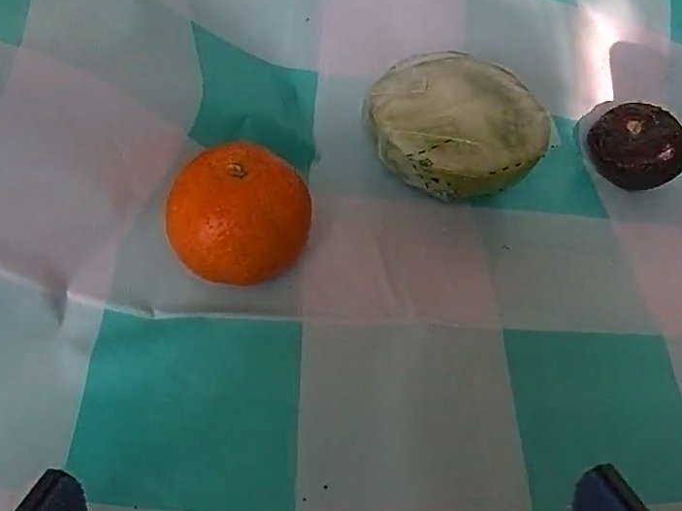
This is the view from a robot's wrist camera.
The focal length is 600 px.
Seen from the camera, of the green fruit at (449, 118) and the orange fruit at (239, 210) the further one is the green fruit.
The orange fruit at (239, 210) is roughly 4.0 centimeters across.
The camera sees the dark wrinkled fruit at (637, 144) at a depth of 20.8 centimeters.
